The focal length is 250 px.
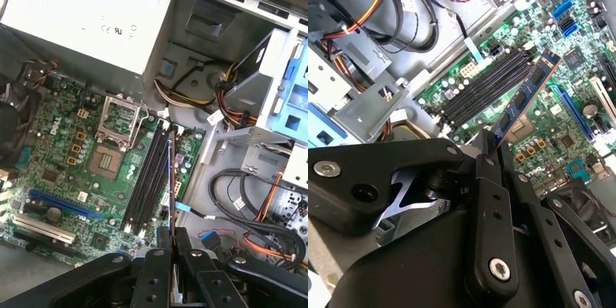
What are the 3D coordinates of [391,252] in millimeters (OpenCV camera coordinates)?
(-17, 24, 64)

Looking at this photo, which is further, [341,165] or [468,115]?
[468,115]

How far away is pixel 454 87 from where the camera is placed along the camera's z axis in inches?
13.24

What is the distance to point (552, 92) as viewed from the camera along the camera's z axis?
0.33 metres

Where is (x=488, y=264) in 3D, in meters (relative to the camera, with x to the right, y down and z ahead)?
(0.007, 0.028, 0.064)

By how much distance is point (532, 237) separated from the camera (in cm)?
8.5

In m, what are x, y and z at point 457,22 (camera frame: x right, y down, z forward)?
(-0.006, -0.161, 0.309)

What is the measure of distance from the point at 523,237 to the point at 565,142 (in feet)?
1.03

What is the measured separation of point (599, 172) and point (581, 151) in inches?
1.61

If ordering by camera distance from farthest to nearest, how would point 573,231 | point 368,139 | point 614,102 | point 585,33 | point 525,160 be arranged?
point 525,160 → point 614,102 → point 585,33 → point 368,139 → point 573,231

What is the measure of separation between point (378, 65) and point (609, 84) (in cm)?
28.7

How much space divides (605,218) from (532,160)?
0.459 ft

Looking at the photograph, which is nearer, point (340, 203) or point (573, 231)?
point (340, 203)

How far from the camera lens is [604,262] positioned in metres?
0.08

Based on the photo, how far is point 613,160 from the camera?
36.0 cm

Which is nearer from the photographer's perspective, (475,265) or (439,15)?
(475,265)

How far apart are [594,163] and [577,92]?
4.29 inches

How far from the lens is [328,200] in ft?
0.22

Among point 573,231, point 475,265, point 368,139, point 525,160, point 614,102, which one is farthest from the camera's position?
point 525,160

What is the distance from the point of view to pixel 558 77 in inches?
12.60

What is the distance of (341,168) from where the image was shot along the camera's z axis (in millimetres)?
78

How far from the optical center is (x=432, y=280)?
0.06 metres

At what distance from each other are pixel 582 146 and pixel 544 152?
0.06m
